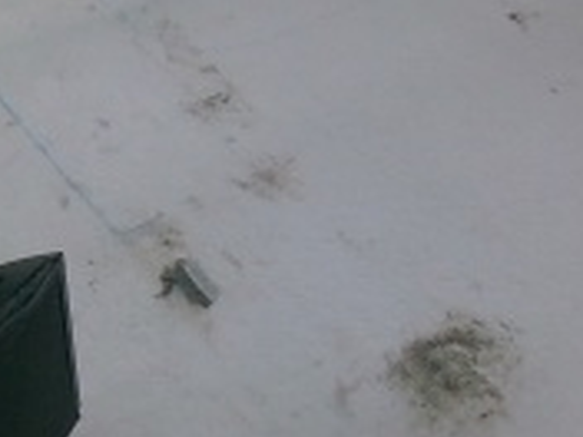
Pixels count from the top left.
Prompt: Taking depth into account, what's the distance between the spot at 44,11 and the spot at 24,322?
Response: Straight line: 7.9 inches.

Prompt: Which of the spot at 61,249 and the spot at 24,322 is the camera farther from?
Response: The spot at 61,249, by depth.

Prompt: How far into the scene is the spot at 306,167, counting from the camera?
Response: The depth is 8.2 inches.

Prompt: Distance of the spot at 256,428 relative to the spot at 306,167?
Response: Around 3.3 inches.

